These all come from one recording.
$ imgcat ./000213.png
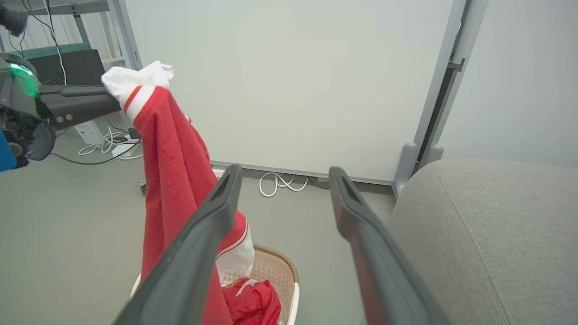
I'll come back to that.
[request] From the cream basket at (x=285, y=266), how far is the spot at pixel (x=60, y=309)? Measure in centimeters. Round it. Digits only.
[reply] 57
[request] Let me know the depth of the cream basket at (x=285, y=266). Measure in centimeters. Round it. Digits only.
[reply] 45
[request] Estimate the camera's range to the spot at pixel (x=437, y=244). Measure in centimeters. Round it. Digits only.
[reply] 31
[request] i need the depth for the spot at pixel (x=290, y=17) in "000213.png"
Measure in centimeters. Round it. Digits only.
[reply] 60
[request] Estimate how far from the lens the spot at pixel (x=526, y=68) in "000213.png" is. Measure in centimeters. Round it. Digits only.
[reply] 53
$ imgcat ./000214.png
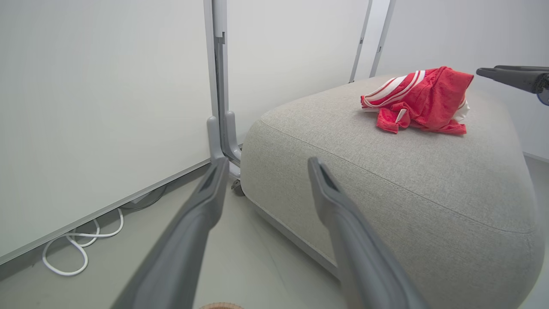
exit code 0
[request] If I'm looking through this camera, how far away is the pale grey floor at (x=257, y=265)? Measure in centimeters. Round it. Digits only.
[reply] 53
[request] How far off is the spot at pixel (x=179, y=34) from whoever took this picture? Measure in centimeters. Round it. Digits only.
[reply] 54
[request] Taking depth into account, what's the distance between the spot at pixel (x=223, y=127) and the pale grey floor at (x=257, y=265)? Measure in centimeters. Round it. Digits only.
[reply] 48
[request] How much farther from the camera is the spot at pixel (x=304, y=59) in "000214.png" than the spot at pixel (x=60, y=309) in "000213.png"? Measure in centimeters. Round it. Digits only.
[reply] 49
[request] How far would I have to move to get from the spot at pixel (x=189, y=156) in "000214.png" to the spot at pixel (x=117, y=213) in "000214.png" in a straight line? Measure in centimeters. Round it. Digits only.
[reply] 27
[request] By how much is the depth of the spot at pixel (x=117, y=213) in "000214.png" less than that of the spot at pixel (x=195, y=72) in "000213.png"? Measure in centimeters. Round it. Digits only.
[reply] 12
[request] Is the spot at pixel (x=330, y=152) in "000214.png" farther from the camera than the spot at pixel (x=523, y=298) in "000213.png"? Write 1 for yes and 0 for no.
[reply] 1
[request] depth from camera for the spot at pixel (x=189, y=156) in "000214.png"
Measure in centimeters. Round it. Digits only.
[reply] 71
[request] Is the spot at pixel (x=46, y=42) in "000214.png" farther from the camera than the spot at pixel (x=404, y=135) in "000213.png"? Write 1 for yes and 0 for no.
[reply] 0
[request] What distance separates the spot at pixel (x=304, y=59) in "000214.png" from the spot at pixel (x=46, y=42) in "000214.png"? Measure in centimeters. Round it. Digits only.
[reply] 87
